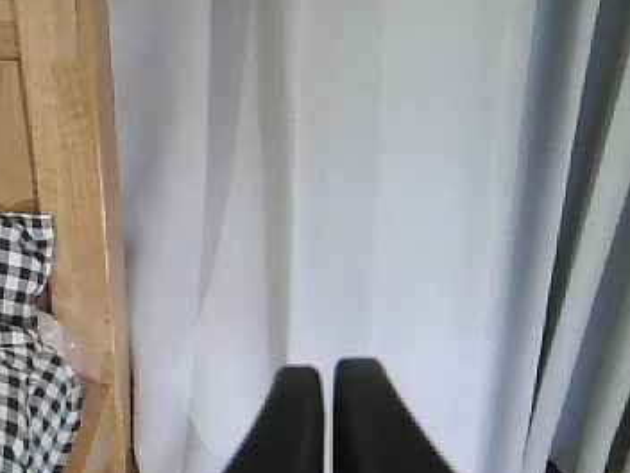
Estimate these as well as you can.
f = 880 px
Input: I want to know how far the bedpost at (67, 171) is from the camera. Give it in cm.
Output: 78.6 centimeters.
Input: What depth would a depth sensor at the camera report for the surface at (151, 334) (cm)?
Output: 95.4 centimeters.
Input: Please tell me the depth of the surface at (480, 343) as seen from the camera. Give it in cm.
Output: 96.9 centimeters.
